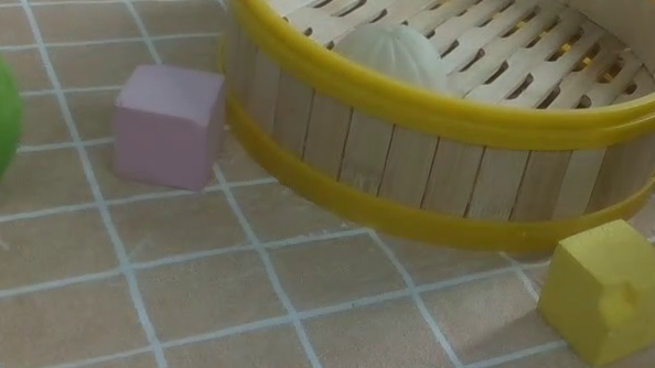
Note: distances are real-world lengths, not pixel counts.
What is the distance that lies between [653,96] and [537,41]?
0.390 ft

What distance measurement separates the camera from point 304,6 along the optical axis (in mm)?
483

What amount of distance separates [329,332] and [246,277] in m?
0.039

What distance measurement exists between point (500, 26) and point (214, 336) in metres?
0.245

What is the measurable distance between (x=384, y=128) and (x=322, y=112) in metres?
0.027

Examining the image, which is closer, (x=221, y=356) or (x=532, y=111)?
(x=221, y=356)

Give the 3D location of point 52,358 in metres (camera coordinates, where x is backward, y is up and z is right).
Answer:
(-0.325, -0.054, -0.085)

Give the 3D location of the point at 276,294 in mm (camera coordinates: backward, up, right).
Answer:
(-363, -39, -18)

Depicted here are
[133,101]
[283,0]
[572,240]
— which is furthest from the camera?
[283,0]

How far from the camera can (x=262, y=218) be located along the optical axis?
1.301 feet

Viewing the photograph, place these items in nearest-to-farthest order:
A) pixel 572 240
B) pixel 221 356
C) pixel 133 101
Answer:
pixel 221 356 < pixel 572 240 < pixel 133 101

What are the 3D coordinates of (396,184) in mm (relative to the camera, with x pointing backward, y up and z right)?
(-388, 0, 27)

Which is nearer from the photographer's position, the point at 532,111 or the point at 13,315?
the point at 13,315

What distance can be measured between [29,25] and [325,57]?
0.180 m

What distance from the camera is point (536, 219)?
39.5 cm

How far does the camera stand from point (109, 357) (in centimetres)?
32.8

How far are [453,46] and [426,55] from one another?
9.1 centimetres

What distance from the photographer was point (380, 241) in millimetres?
394

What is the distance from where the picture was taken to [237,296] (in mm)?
359

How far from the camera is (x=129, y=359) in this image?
329mm

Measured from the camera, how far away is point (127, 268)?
0.362 meters

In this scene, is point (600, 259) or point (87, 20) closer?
point (600, 259)

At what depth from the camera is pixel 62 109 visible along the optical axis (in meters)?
0.435
